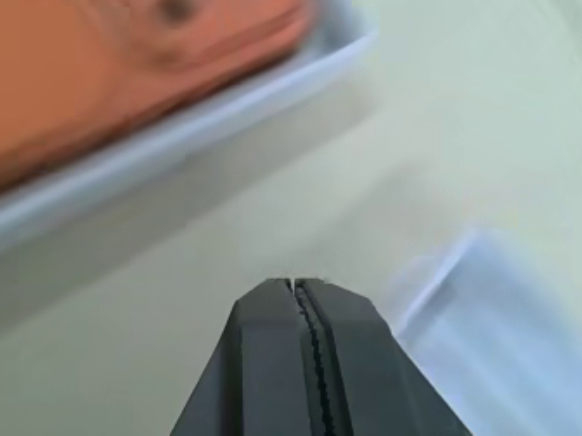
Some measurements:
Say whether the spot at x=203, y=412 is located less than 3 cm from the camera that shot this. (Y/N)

N

